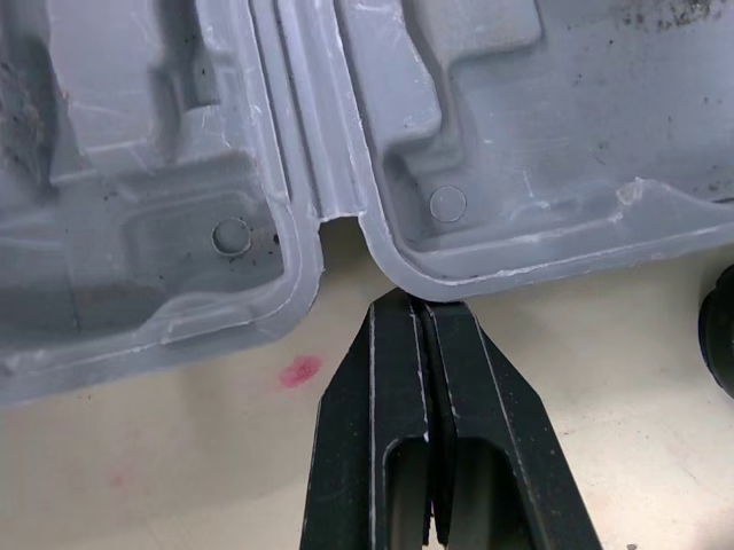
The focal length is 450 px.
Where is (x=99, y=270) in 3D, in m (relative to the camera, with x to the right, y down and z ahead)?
(-0.060, -0.001, 0.100)

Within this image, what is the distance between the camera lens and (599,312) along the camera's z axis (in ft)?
0.358

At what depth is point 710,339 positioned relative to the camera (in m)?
0.108

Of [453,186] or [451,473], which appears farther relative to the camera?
[453,186]

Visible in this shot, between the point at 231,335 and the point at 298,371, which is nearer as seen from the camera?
the point at 231,335

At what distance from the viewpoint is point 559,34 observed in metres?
0.102

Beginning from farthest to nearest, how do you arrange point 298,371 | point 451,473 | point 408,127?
point 298,371, point 408,127, point 451,473

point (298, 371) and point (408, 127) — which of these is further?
point (298, 371)

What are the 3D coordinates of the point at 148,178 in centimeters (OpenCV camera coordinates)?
(-4.7, -2.1, 9.5)

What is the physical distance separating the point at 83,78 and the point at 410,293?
0.076 m

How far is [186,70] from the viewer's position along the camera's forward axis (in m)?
0.091

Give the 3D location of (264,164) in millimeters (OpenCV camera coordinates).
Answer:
(-18, -20, 80)

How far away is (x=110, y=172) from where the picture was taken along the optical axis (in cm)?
9.2

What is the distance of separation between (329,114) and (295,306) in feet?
0.114

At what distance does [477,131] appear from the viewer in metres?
0.101

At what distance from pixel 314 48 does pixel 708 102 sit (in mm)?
91

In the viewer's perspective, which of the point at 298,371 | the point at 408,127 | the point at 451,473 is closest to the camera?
the point at 451,473

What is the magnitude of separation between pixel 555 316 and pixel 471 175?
4.0 cm

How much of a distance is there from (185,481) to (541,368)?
9.1 cm

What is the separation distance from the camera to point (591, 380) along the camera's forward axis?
0.354 ft

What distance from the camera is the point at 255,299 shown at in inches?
3.21

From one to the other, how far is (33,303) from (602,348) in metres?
0.131

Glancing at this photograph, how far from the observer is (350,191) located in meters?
0.080
